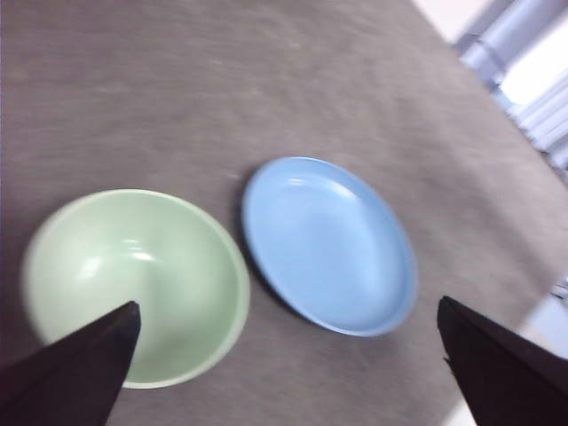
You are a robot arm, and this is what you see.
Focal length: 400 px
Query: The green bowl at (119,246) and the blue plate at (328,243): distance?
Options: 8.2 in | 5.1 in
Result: 8.2 in
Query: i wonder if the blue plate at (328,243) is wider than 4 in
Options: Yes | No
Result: Yes
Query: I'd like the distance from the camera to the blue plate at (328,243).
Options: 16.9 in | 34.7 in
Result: 16.9 in
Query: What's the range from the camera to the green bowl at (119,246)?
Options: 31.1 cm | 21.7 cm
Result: 31.1 cm
